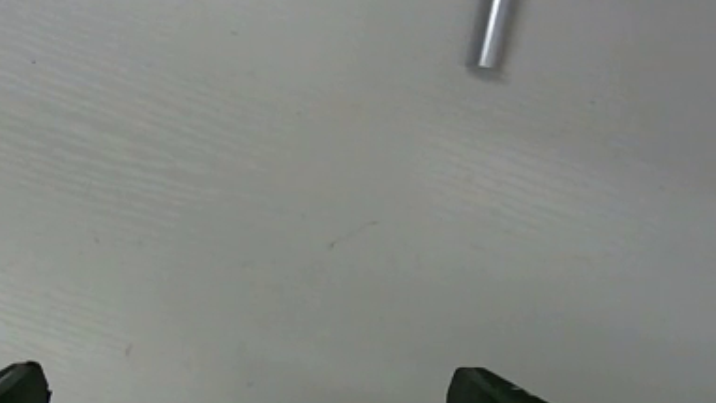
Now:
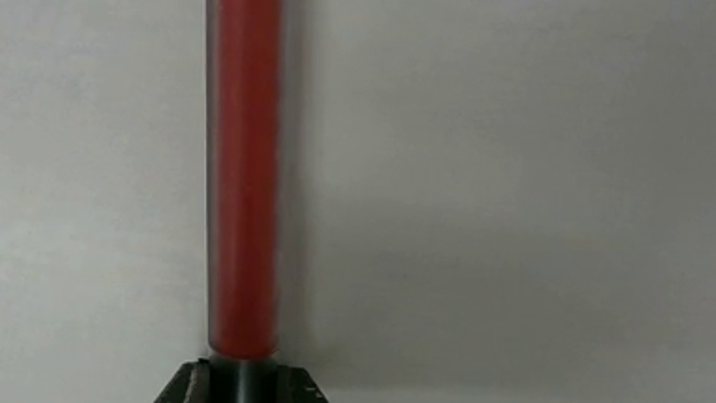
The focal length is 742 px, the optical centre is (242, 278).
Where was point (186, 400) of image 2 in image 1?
on the gripper
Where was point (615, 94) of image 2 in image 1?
out of view
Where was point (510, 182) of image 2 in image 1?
out of view
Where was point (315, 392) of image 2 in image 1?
on the gripper
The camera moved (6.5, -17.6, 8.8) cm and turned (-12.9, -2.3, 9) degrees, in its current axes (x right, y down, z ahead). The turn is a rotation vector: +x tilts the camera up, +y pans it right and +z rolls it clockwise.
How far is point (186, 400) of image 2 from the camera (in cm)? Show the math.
Match in image 1: it moves with the camera, so can't triangulate
Depth ≈ 12.0 cm
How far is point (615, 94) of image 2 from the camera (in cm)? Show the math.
Match in image 1: out of view, so can't triangulate
Depth ≈ 11.9 cm
